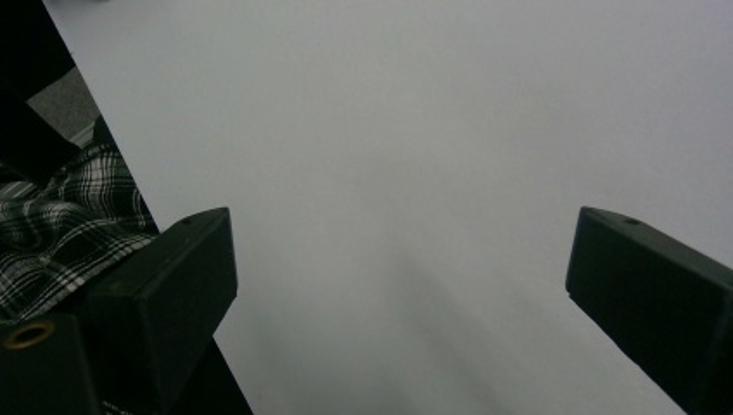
Between the plaid sleeve at x=59, y=215 and point x=540, y=130, which is nearer the lens? Answer: point x=540, y=130
Range to point x=71, y=85? Use cm. A rough figure will do. Leave out the unit. Answer: 122
need distance point x=71, y=85 to the plaid sleeve at x=59, y=215
Use cm. A rough figure will do. Leave out the unit. Answer: 126
Depth check: is point x=401, y=182 in front of point x=68, y=256 from the camera's point of view? Answer: Yes
does point x=590, y=331 sit closer to the lens than point x=118, y=26 does Answer: Yes
Depth to point x=369, y=151, please. Use cm. A rough figure will do. Leave out the unit. Answer: 22
